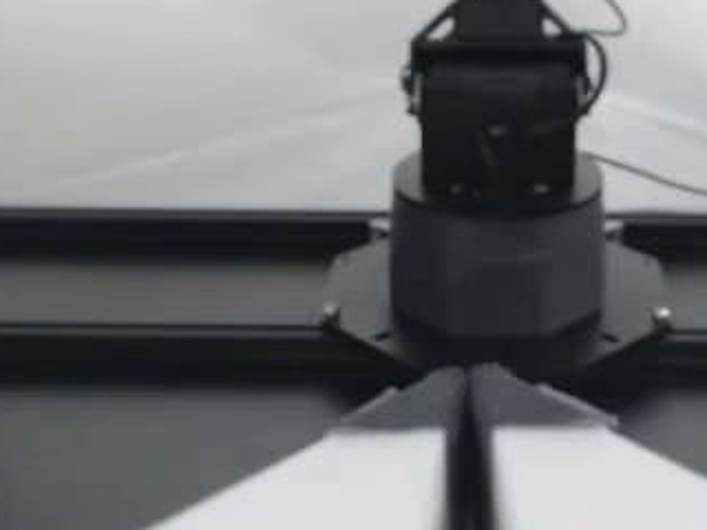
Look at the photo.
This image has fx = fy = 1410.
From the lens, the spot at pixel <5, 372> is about 796 millimetres away.
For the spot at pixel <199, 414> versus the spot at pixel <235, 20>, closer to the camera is the spot at pixel <199, 414>.
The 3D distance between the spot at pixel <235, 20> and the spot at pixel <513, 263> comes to 386 millimetres.
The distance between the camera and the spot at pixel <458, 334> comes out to 747 millimetres.
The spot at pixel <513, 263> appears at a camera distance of 728 millimetres.
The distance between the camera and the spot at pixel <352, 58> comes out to 1055 millimetres.
